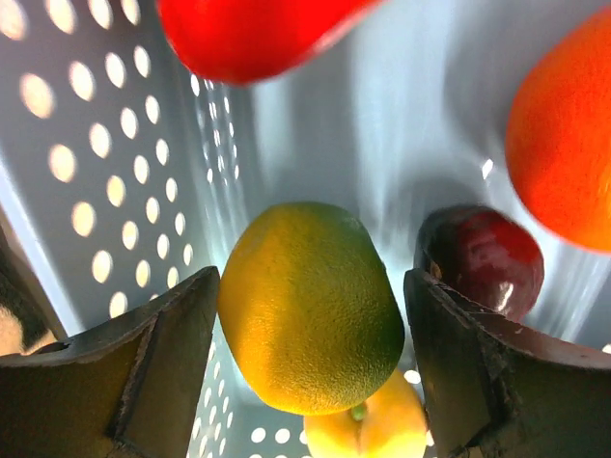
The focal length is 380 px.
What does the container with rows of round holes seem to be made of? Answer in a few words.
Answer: Plastic, it seems.
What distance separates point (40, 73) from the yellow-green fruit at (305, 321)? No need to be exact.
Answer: 92 mm.
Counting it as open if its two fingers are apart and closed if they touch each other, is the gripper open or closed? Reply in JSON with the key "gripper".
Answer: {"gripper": "open"}
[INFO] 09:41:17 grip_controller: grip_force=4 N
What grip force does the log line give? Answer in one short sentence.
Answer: The log line gives a grip force of 4 N.
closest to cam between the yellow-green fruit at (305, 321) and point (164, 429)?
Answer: Point (164, 429).
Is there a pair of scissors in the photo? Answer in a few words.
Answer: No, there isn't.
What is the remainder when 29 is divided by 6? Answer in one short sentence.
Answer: The remainder is 5.
